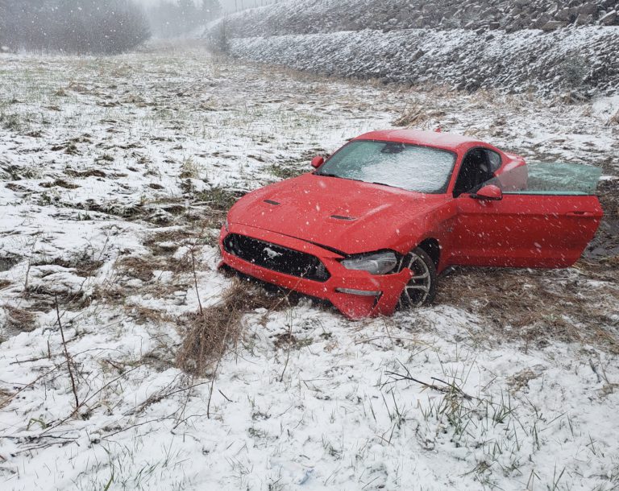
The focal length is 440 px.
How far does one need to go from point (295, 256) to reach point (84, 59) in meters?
30.6

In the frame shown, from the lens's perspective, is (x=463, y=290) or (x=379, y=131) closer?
(x=463, y=290)

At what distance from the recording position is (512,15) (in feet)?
56.2

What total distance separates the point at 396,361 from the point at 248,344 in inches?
39.6

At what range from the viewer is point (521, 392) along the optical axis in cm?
259

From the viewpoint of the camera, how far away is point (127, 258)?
4.16m

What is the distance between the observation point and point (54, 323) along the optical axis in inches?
123

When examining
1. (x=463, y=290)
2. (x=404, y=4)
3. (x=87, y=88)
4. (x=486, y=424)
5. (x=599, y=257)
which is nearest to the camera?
(x=486, y=424)

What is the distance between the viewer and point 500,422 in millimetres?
2375

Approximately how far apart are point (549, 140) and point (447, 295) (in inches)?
287

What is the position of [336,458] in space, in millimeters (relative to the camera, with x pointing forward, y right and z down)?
(2160, 132, 1046)

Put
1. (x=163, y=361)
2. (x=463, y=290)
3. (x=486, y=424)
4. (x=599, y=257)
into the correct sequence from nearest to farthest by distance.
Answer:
(x=486, y=424), (x=163, y=361), (x=463, y=290), (x=599, y=257)

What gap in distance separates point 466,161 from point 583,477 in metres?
2.98

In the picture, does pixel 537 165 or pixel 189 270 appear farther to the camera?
pixel 537 165

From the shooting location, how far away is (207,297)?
11.9ft

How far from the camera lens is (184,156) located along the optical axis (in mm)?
7652

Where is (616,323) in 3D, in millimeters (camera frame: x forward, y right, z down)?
(3453, 2405, 616)

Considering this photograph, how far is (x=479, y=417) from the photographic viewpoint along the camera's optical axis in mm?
2387

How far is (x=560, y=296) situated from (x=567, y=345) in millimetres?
953

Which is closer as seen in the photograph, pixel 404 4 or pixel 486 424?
pixel 486 424

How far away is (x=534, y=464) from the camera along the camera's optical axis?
2127mm

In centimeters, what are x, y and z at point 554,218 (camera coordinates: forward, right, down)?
(395, 219, -24)

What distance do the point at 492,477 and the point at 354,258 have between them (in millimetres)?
1607
